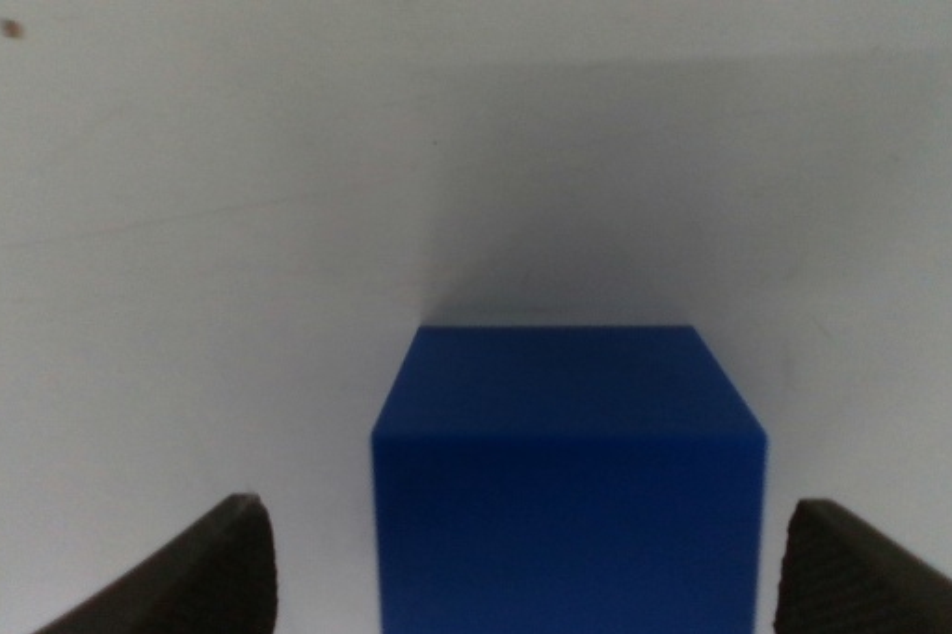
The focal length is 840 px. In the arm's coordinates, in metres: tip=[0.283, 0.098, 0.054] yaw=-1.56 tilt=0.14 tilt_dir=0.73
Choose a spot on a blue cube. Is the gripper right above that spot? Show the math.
Blue cube: pixel (566, 488)
Where the gripper would land: (528, 557)
Error right in the picture ≈ 0.005 m
Error up in the picture ≈ 0.010 m
Picture right, in the arm's axes = (cos(yaw), sin(yaw)) = (cos(-1.56), sin(-1.56)) = (0.011, -1.000)
Picture up, in the arm's axes = (-sin(yaw), cos(yaw)) = (1.000, 0.011)
Move = error right · picture right + error up · picture up = 0.005 · (0.011, -1.000) + 0.010 · (1.000, 0.011) = (0.010, -0.005) m
New position = tip + move = (0.283, 0.098) + (0.010, -0.005) = (0.293, 0.093) m
Length of the move = √(0.010² + (-0.005)²) = 0.011 m
Lined up (within 0.02 m)? 0.011 < 0.02, so yes
